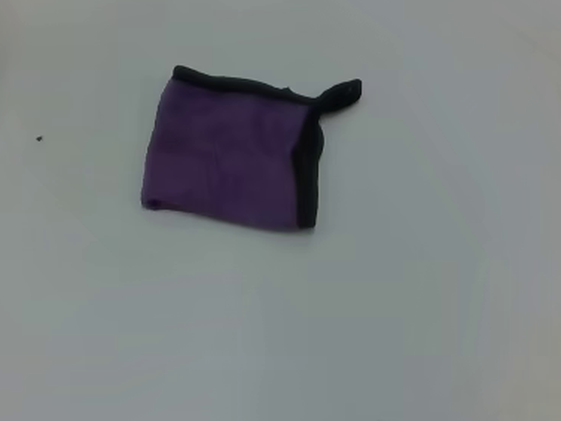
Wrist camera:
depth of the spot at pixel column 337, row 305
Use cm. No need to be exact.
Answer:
approx. 54 centimetres
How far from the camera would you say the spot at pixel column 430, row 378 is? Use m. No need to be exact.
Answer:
approx. 0.52 metres
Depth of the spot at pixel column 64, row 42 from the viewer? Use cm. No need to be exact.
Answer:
approx. 64 centimetres
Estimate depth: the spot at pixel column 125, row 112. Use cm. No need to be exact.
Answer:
approx. 61 centimetres
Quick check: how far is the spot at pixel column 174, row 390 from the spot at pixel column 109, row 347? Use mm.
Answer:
approx. 46 millimetres
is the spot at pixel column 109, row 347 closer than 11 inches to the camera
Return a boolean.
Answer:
false
